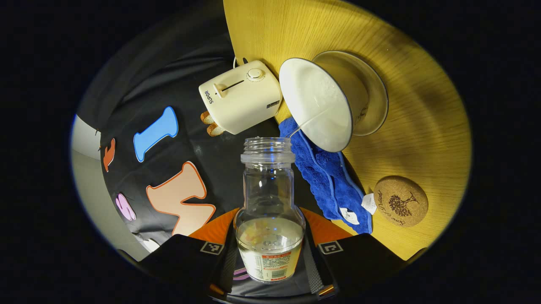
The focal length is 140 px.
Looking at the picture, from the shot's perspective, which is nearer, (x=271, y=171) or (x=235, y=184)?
(x=271, y=171)

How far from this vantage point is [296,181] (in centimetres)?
44.7

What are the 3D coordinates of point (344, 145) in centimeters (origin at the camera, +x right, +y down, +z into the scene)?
(5.3, -0.6, 8.5)

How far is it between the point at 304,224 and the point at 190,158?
1.421ft

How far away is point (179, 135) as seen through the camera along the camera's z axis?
40.7cm

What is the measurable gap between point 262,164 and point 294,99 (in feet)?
0.269

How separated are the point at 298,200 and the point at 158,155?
56.5 centimetres

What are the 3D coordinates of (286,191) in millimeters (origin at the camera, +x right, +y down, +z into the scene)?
(12, 30, 90)

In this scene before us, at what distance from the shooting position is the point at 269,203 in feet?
0.280

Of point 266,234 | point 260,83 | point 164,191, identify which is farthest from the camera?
point 164,191

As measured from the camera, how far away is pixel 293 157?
0.304 feet

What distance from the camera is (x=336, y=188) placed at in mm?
253

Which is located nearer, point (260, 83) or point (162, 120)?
point (260, 83)

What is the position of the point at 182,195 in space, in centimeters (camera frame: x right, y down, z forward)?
(-30.1, 16.6, 37.9)

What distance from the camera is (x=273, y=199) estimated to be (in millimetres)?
86

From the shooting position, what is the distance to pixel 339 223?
1.291 feet

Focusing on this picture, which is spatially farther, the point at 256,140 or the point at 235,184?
the point at 235,184

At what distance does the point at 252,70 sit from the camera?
20.8 cm

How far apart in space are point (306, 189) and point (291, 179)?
1.294 ft

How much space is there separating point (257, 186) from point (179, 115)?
490 millimetres

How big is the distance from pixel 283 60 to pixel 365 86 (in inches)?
6.24

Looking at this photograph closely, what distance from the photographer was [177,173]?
1.283ft

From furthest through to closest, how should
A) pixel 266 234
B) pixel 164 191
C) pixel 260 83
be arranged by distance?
pixel 164 191 > pixel 260 83 > pixel 266 234
